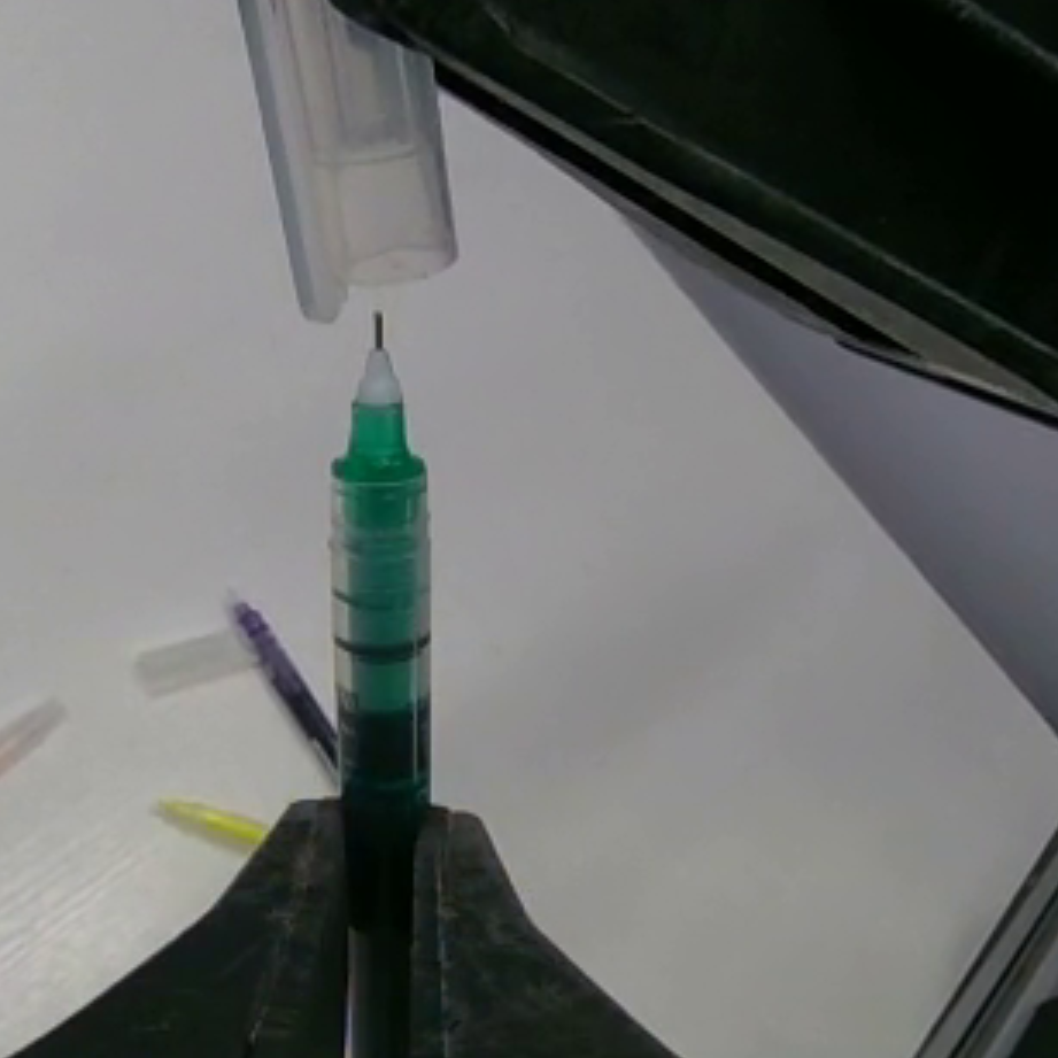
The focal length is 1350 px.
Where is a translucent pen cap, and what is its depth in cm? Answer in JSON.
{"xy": [346, 98], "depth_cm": 11.2}
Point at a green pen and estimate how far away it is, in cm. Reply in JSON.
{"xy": [377, 473], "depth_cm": 13.1}
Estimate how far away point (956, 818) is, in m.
0.649
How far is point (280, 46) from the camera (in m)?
0.111
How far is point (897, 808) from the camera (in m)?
0.631
